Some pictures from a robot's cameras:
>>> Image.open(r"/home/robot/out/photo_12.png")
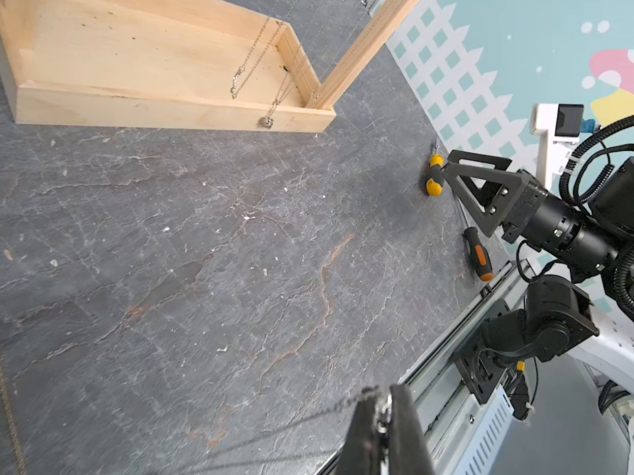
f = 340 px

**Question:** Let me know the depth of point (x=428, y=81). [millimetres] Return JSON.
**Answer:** {"value_mm": 796}

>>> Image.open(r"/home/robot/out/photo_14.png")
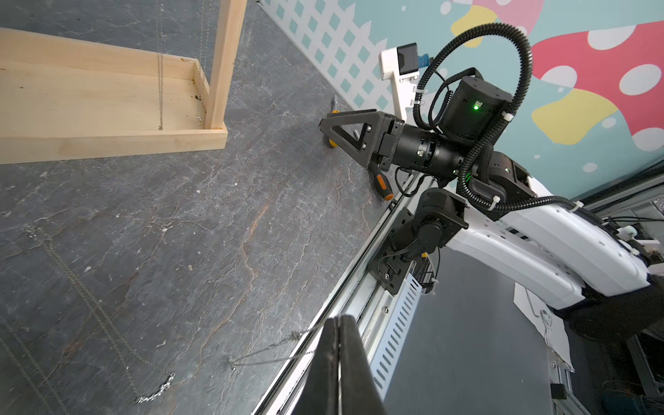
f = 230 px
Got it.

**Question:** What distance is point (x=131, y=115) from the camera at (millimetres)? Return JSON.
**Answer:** {"value_mm": 328}

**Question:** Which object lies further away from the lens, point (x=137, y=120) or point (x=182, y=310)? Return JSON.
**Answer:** {"value": "point (x=137, y=120)"}

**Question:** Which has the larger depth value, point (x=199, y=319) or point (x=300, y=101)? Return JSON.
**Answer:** {"value": "point (x=300, y=101)"}

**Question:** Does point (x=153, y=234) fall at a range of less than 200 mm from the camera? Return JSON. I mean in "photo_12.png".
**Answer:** {"value": false}

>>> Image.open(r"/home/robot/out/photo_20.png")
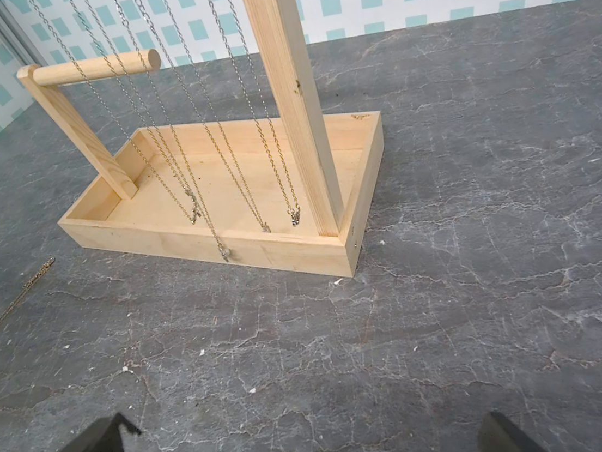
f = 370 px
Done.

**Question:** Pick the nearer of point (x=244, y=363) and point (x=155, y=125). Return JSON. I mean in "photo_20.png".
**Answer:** {"value": "point (x=244, y=363)"}

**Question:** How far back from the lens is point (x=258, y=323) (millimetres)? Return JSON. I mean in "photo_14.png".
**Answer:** {"value_mm": 289}

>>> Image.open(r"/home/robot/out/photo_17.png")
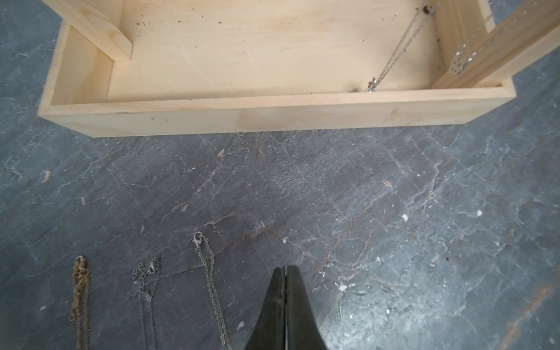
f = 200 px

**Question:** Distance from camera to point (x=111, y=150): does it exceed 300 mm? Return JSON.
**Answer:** {"value": false}

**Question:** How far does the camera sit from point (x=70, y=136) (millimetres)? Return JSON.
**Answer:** {"value_mm": 163}

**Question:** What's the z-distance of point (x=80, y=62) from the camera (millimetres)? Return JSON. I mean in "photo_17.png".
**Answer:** {"value_mm": 147}

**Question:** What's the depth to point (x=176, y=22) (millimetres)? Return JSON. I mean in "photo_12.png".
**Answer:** {"value_mm": 414}

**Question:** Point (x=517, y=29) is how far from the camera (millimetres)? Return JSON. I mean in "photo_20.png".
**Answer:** {"value_mm": 449}

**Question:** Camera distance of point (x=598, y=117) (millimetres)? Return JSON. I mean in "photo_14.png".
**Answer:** {"value_mm": 467}

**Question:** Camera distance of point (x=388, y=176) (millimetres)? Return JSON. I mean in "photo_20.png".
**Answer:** {"value_mm": 343}

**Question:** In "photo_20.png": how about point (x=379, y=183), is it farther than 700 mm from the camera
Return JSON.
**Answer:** {"value": false}

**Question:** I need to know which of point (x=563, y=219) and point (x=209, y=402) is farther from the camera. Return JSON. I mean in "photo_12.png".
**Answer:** {"value": "point (x=563, y=219)"}

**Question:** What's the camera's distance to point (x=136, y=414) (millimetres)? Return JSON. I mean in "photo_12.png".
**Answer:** {"value_mm": 249}

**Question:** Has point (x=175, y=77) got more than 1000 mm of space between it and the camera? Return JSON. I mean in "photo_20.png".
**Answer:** {"value": false}

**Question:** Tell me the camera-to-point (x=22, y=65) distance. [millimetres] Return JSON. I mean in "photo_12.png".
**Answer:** {"value_mm": 264}

